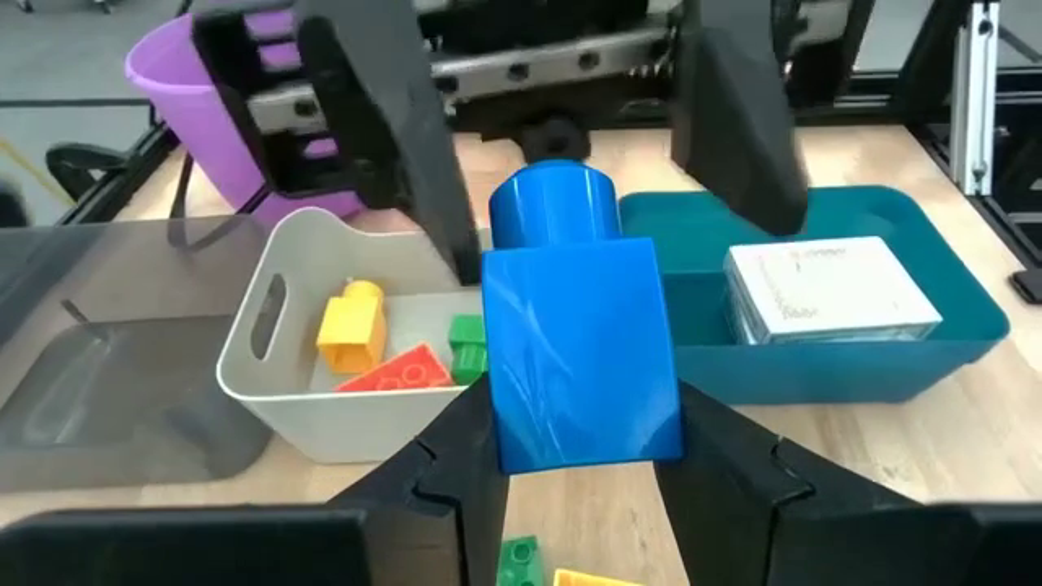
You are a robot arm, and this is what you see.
What's the actual width across the blue block located at (577, 324)? Say it as you would aloud.
=> thirty-one millimetres
What's the overall length of the blue block located at (577, 324)? Say it as you would aloud.
=> fifty-four millimetres
Of the two, the white bin and the blue block located at (577, 324), which one is farther back?
=> the white bin
Guess how far the teal tray is from the lens. Say it as you would aloud.
=> two hundred seventy-six millimetres
Estimate how far from the lens the yellow block located at (352, 331) is. Say it as you would aloud.
=> three hundred fifteen millimetres
